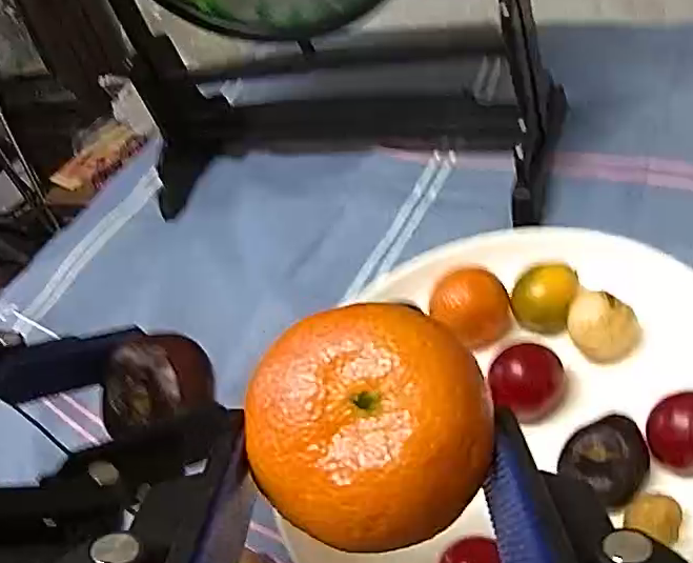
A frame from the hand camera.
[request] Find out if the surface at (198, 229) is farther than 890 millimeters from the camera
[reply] nope
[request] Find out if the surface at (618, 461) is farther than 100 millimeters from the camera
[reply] yep
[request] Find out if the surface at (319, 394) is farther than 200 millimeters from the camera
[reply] nope
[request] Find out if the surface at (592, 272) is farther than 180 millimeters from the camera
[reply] yep
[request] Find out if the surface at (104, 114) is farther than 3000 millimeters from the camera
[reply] nope
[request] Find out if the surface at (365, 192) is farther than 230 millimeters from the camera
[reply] yep
